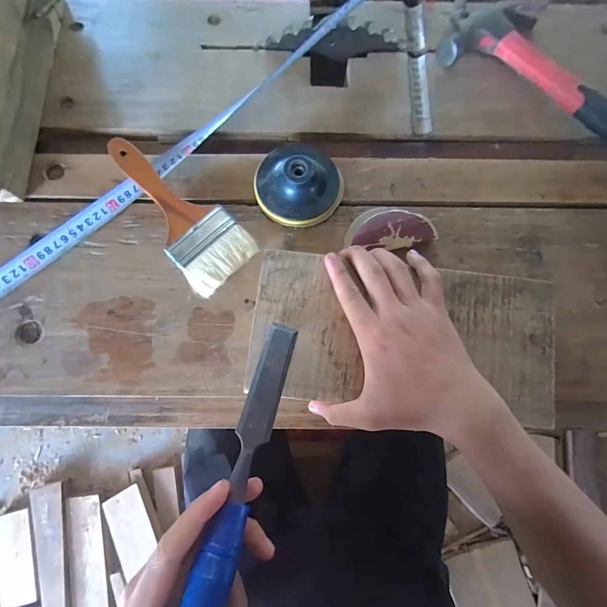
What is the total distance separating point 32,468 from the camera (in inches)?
41.11

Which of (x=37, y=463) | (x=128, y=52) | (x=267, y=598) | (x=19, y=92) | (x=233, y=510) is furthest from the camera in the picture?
(x=37, y=463)

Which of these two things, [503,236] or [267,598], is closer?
[267,598]

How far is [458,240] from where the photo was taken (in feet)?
1.146

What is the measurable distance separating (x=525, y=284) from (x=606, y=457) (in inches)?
51.05

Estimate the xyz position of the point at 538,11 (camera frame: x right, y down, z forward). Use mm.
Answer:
(277, -346, 402)

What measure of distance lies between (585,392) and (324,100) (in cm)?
42.1

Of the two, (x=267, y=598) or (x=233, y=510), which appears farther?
(x=267, y=598)

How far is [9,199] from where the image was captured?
318 mm

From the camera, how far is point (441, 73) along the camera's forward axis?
397 millimetres

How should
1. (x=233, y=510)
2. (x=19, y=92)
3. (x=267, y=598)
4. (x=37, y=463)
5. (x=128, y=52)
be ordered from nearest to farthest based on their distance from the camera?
(x=233, y=510), (x=267, y=598), (x=19, y=92), (x=128, y=52), (x=37, y=463)

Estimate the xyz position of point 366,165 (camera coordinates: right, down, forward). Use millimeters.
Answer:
(69, -154, 363)

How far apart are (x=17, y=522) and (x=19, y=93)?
135.7cm

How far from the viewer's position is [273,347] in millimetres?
257

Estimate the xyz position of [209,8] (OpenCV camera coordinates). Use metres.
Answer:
(-0.120, -0.370, 0.401)

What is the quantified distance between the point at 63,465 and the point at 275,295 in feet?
4.203

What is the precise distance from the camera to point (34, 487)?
3.364 ft

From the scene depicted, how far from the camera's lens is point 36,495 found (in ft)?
3.184

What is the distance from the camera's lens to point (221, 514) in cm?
18.4

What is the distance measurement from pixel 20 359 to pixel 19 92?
10.84 inches

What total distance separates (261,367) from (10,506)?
4.619 feet

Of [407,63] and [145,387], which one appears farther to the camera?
[407,63]

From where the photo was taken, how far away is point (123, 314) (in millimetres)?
308
